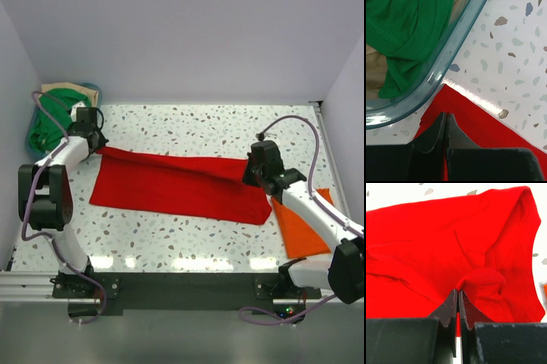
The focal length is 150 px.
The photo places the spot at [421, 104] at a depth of 5.1 inches.
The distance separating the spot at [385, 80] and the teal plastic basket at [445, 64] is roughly 3.4 inches.
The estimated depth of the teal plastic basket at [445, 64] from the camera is 8.3 inches.
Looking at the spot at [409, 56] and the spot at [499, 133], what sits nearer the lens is the spot at [409, 56].
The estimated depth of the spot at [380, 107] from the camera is 5.0 inches.
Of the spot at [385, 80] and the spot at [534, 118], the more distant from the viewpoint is the spot at [534, 118].
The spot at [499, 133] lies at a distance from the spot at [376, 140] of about 7.3 inches.
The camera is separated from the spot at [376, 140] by 7.9 inches.
